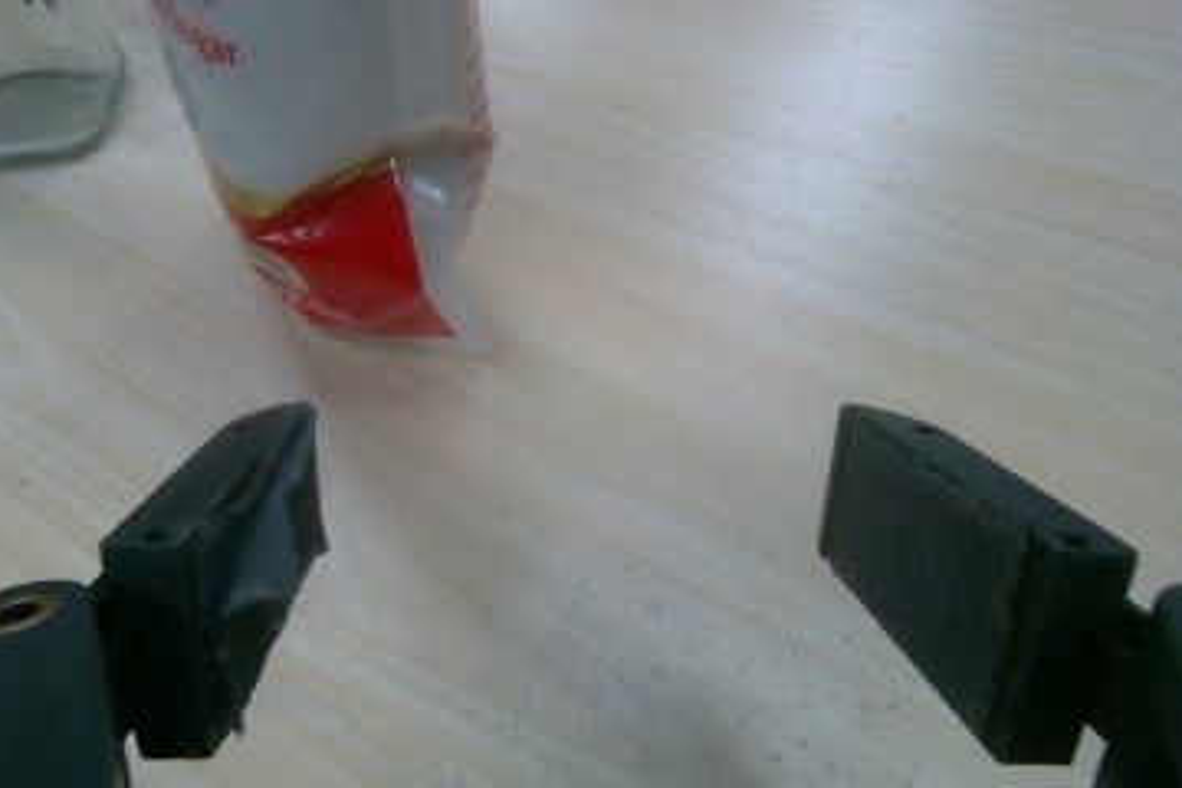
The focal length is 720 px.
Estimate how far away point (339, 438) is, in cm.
17.6
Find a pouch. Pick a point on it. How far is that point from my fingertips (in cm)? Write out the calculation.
Where the fingertips would meet: pixel (560, 435), depth ≈ 11.2 cm
Pouch: pixel (336, 149), depth ≈ 12.9 cm
Ahead = object depth − fingertip depth = 12.9 − 11.2 = 1.7 cm
Right of the fingertips ≈ -3.9 cm
Down from the fingertips ≈ -5.1 cm
Distance = √(ahead² + right² + down²) = √(1.7² + (-3.9)² + (-5.1)²) = 6.6 cm
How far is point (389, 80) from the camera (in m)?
0.119
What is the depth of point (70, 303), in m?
0.210
